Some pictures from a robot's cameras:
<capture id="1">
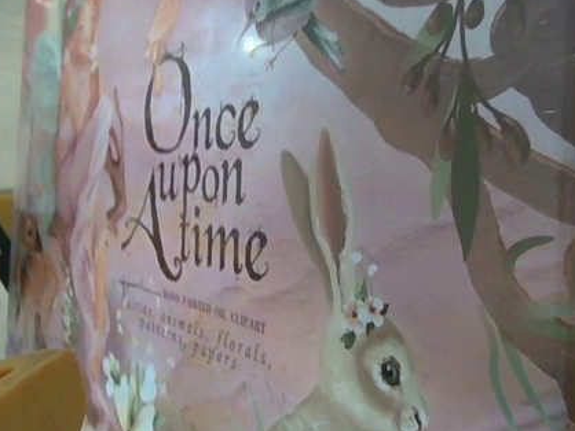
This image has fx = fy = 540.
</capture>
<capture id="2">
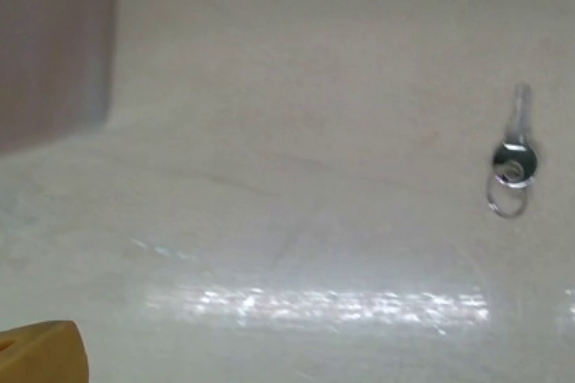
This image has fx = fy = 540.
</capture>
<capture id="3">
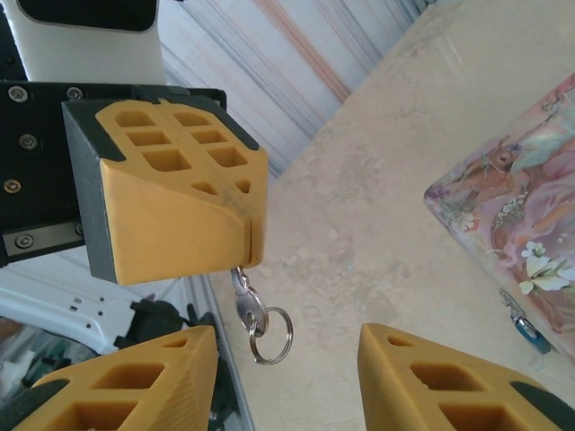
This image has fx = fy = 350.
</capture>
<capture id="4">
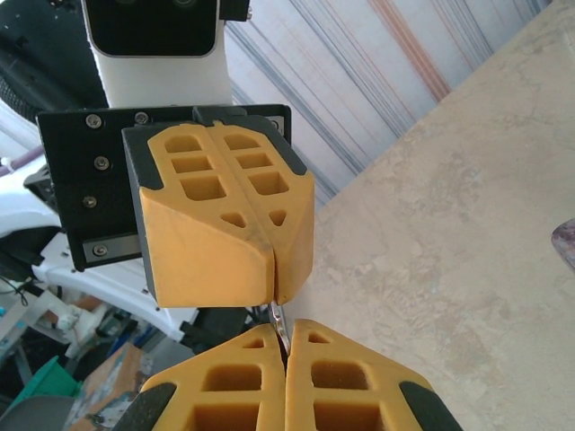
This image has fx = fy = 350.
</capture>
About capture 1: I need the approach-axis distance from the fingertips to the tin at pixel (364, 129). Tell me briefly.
Around 1.0 inches forward.
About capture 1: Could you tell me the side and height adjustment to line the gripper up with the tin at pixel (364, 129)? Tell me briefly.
Slide 0.0 inches to the right and 1.5 inches up.
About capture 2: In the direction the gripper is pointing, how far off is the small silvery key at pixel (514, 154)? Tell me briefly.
Approx. 3.2 inches.
